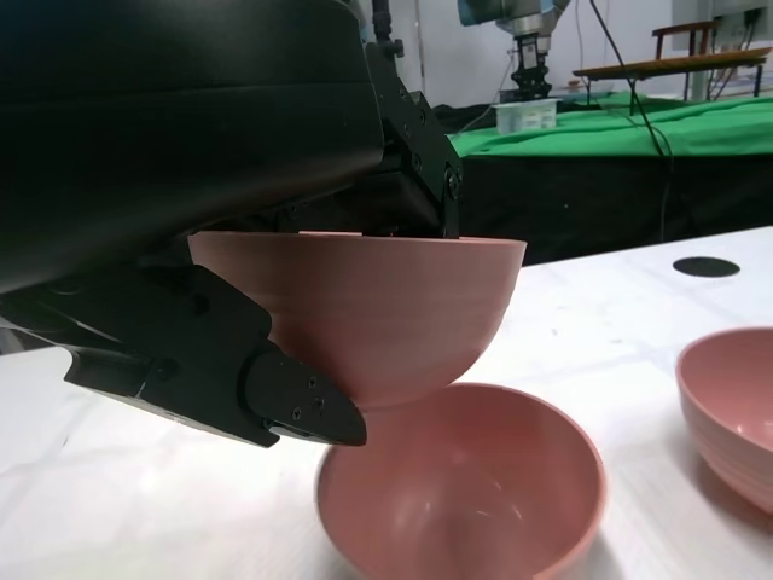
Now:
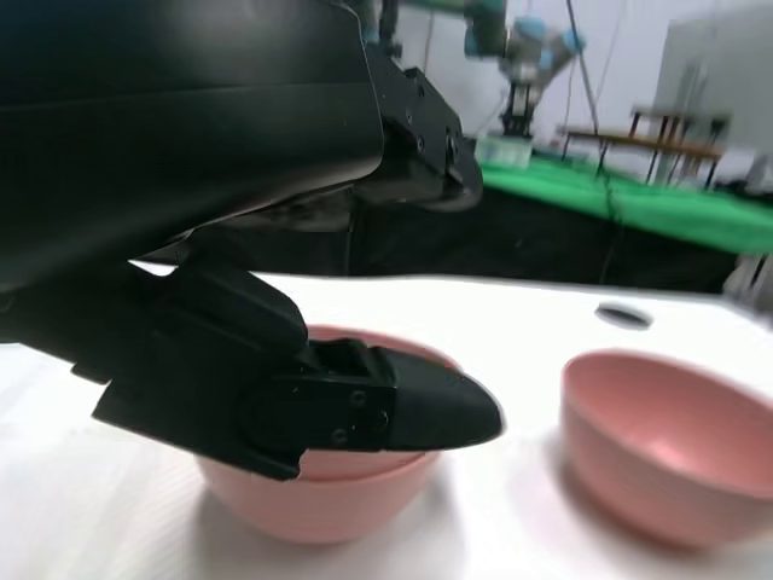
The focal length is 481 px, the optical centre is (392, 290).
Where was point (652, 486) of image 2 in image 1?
out of view
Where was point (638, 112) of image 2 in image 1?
[661, 29]
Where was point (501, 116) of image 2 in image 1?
[514, 75]
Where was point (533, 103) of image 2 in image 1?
[543, 51]
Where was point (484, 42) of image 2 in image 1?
[479, 5]
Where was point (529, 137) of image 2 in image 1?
[547, 87]
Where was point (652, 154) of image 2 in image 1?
[684, 72]
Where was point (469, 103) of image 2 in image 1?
[475, 67]
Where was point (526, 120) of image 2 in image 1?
[539, 71]
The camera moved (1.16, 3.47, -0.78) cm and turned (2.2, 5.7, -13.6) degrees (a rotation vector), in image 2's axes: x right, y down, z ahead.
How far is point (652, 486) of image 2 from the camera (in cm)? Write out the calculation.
Match in image 1: out of view, so can't triangulate
Depth ≈ 20.2 cm
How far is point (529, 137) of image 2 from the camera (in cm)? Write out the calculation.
Match in image 1: (547, 87)
Lens distortion: small
With the camera's turn undone = (547, 87) rotated by (-2.2, -5.7, 13.6) degrees = (533, 149)
Disparity in y = 149 - 137 = 12 px
Pixels from centre = 149 - 290 = -141 px
Depth = (focal length · move down - pixels from centre · move ahead) / disparity = (481 · 3.47 - (-141) · (-0.78)) / 12 = (1669.07 - 109.98) / 12 = 1559.09 / 12 = 129.9 cm
